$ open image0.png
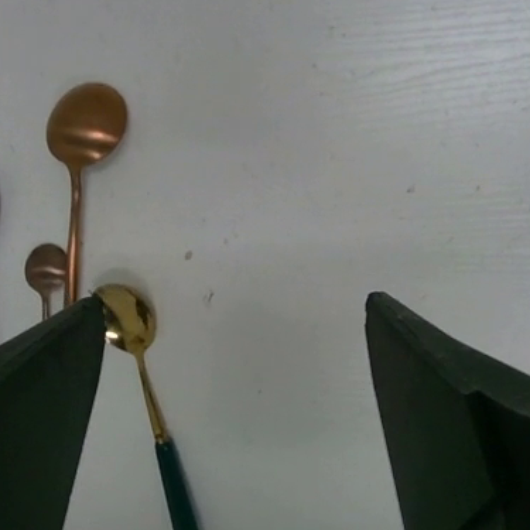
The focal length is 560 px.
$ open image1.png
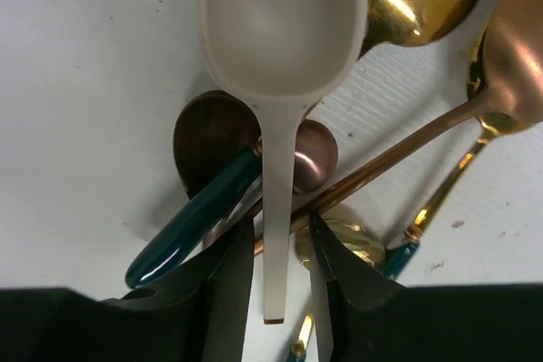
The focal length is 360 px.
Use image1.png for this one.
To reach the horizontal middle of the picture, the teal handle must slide right.
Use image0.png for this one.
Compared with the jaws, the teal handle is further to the left in the image.
